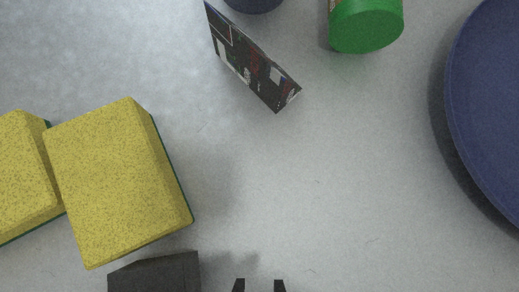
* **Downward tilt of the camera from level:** 77°
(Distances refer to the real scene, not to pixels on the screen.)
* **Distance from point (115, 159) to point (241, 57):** 10.5 cm
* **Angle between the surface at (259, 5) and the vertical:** 3°
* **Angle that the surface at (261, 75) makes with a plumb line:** 0°
